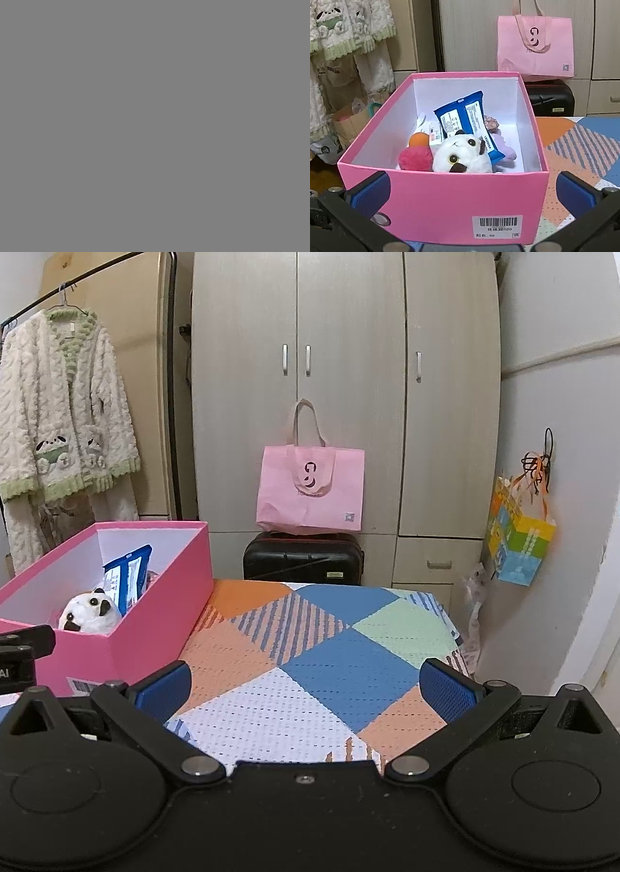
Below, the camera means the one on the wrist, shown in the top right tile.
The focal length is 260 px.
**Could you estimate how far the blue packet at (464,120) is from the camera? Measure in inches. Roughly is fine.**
about 16 in

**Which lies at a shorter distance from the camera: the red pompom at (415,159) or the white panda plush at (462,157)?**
the white panda plush

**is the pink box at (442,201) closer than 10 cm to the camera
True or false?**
false

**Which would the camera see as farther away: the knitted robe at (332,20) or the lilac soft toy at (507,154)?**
the knitted robe

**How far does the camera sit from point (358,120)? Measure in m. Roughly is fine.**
about 1.09 m

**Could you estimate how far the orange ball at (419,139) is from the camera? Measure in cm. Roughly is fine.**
about 41 cm

